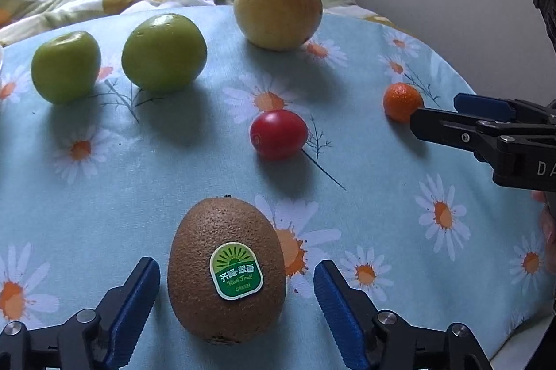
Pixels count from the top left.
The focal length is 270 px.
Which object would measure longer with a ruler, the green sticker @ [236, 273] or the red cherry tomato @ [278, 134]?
red cherry tomato

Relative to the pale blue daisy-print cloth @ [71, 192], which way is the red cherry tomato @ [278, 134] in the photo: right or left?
right

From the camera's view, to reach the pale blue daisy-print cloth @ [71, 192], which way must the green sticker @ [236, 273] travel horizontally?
left

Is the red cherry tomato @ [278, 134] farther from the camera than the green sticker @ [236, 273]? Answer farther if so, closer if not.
farther

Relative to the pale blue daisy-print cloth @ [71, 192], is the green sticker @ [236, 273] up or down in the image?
down

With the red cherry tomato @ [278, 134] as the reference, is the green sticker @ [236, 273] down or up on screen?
down

